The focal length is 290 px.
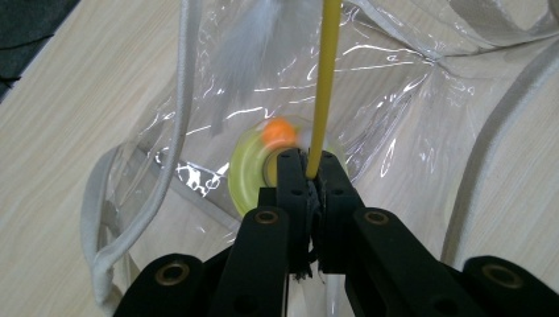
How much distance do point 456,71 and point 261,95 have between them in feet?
0.62

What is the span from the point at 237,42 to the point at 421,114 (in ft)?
0.63

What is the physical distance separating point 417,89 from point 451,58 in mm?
45

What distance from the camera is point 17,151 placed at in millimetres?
290

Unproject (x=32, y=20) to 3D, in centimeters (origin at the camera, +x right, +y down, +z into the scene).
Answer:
(-86.1, -48.0, 99.0)

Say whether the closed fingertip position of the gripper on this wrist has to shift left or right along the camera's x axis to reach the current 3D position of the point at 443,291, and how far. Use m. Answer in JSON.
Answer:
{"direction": "right", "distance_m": 0.019}

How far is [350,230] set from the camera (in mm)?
77

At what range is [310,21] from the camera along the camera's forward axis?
0.926 feet

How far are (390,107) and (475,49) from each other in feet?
0.33

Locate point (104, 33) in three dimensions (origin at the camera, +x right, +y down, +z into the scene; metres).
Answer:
(-0.182, -0.130, 0.296)

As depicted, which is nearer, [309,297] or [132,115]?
[309,297]

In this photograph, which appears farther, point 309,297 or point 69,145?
point 69,145

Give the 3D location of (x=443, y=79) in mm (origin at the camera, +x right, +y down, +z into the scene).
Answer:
(158, -76, 274)

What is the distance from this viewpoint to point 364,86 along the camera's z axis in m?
0.28

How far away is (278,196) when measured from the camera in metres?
0.09

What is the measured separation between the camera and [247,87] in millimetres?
282

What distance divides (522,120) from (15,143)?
50.2cm

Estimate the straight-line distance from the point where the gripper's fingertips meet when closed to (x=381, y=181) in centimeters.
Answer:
17.9

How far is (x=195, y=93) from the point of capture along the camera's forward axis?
28.4 cm

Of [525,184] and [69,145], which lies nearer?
[525,184]

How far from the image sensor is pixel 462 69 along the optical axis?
274mm

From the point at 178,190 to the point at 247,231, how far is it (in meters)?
0.23

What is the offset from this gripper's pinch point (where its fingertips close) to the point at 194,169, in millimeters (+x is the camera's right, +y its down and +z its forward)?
(-92, 3, 163)

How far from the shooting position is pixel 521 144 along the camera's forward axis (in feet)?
0.87

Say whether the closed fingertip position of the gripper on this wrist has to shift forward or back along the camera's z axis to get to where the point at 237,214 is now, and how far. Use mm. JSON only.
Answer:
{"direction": "forward", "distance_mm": 155}
